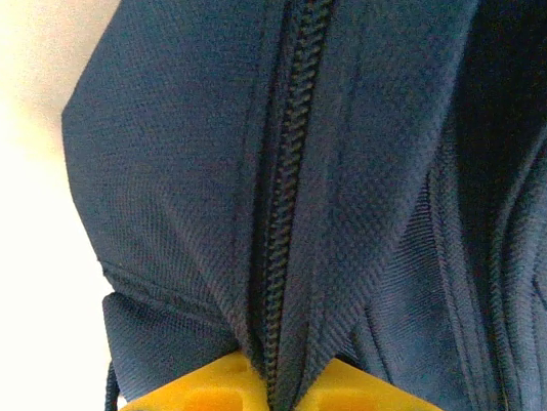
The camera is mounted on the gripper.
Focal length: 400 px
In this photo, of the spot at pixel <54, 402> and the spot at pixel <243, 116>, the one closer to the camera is the spot at pixel <243, 116>.
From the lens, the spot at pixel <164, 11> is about 8 cm away.
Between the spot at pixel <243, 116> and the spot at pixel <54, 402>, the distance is 14 cm.
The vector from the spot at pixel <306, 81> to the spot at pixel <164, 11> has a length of 3 cm.
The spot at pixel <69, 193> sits 12 cm from the camera.
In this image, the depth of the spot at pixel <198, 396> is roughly 7 cm.
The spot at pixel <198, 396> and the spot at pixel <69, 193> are 8 cm apart.
